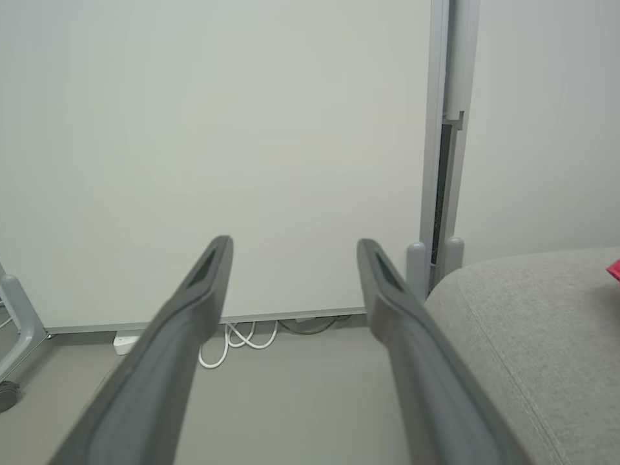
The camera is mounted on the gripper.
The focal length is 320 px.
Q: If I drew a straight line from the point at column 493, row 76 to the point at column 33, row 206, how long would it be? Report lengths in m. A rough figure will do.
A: 0.93
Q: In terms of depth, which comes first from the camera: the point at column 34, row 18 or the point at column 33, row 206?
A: point at column 34, row 18
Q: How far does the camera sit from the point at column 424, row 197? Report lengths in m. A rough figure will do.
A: 0.64
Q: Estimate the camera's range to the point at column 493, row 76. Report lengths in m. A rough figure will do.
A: 0.55
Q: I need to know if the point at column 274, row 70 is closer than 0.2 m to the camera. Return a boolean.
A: False
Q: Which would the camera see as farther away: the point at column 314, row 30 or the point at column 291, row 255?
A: point at column 291, row 255
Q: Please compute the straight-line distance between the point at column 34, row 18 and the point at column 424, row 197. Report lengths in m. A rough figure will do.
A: 0.76
